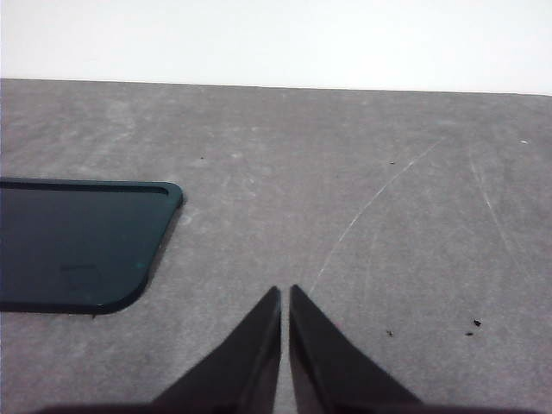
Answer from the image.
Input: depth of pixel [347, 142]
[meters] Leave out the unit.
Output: 0.505
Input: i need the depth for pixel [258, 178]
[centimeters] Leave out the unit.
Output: 42.0
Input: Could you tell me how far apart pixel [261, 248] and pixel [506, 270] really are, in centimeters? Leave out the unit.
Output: 19.6
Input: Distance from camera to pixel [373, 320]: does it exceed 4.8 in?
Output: yep
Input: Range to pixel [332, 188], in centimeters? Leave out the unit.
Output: 40.8
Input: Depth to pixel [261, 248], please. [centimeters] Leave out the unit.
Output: 32.3
